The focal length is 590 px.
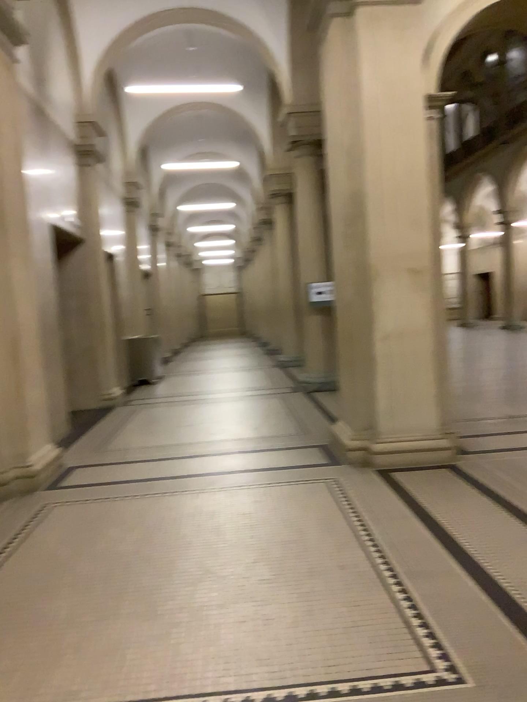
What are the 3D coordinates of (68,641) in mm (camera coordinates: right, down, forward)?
(-870, 1341, 2627)

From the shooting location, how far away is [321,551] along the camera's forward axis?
3430 millimetres

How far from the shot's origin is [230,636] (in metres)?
2.60

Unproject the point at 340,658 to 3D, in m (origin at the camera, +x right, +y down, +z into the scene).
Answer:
(0.32, 1.29, 2.39)

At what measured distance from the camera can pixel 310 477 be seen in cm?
486

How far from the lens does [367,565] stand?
3211 millimetres

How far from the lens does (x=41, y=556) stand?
3637mm

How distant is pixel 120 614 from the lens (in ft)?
9.33

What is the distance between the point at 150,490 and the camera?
474 cm

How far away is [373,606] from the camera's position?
278 centimetres

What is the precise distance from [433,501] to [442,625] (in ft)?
5.29

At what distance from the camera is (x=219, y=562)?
3.36m

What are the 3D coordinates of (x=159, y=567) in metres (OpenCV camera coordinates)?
(-0.59, 1.28, 3.34)

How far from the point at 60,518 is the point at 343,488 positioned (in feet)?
6.99
